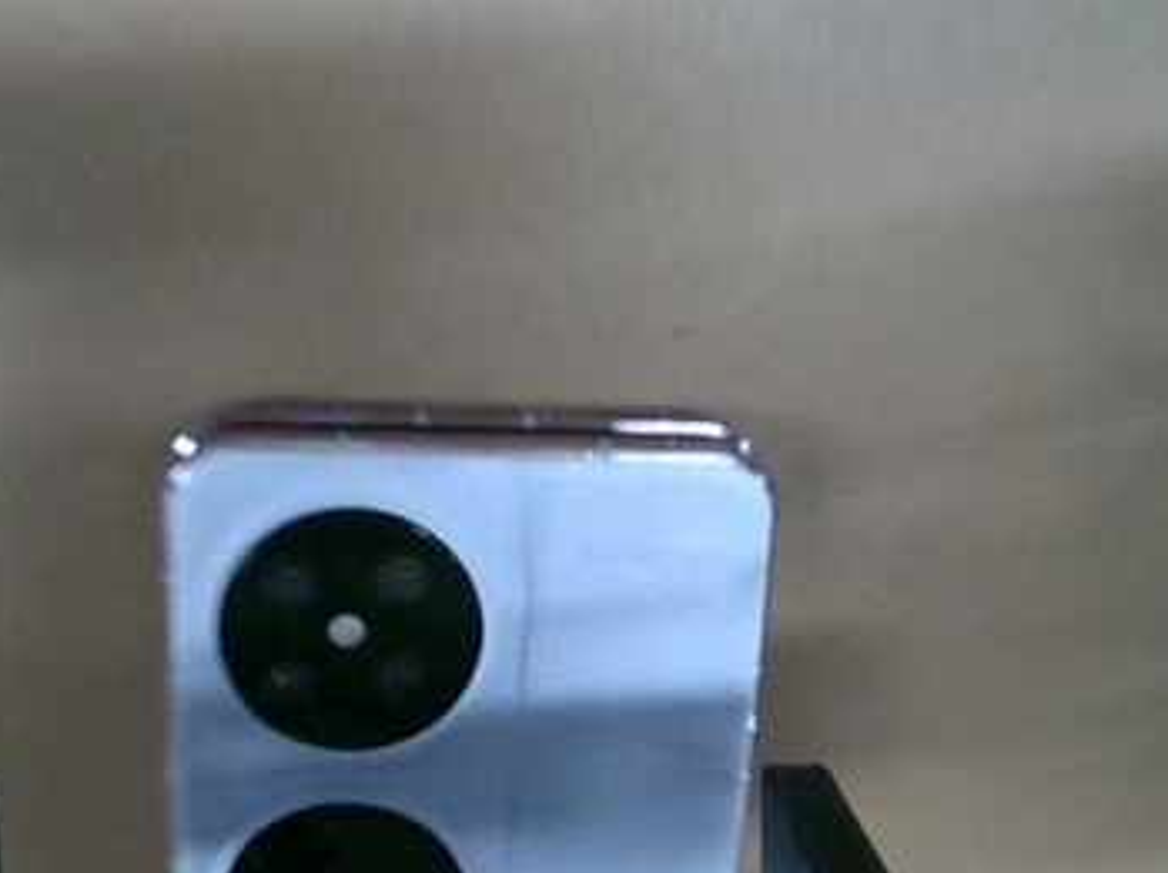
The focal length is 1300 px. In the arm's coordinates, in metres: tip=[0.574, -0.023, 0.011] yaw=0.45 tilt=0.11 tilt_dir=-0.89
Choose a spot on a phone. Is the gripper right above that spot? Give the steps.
Phone: at (470, 630)
Where the gripper would land: (381, 790)
Offset right in the image ≈ 0.010 m
Offset up in the image ≈ 0.024 m
Image right, in the arm's axes = (cos(yaw), sin(yaw)) = (cos(0.45), sin(0.45)) = (0.900, 0.435)
Image up, in the arm's axes = (-sin(yaw), cos(yaw)) = (-0.435, 0.900)
Move = offset right × image right + offset up × image up = 0.010 × (0.900, 0.435) + 0.024 × (-0.435, 0.900) = (-0.001, 0.026) m
Goal = tip + move = (0.574, -0.023) + (-0.001, 0.026) = (0.573, 0.003) m
Distance to move = √((-0.001)² + 0.026²) = 0.026 m
Lined up (within 0.02 m)? 0.026 ≥ 0.02, so no
